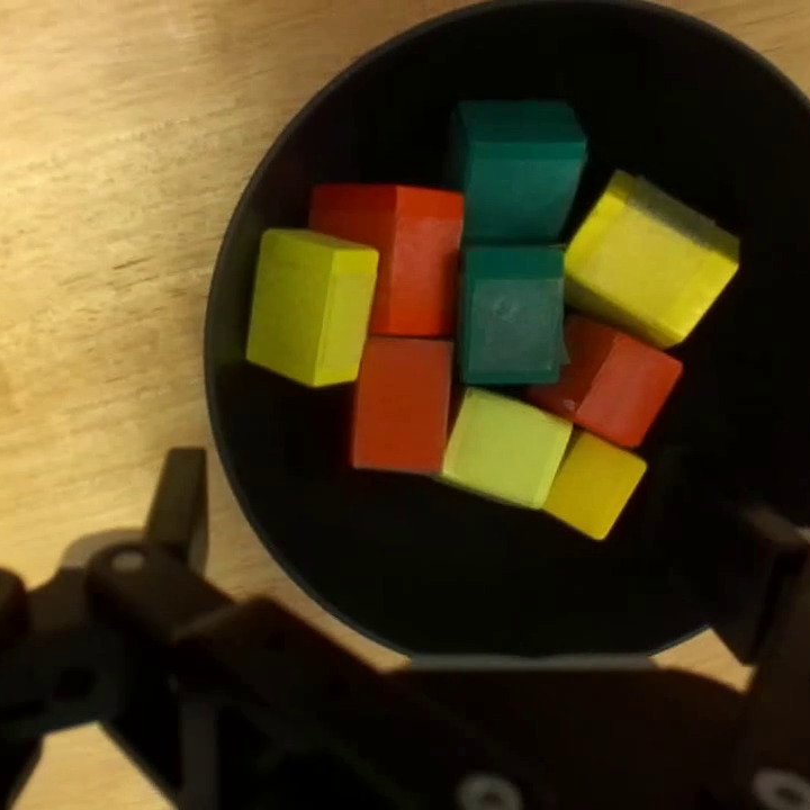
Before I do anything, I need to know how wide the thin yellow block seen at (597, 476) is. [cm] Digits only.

2.1

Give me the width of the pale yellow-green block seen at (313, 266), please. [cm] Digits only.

3.2

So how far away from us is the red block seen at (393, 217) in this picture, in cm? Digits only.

21.9

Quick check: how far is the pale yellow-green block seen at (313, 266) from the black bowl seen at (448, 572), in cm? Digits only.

11.0

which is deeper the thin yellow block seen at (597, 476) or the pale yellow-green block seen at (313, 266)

thin yellow block

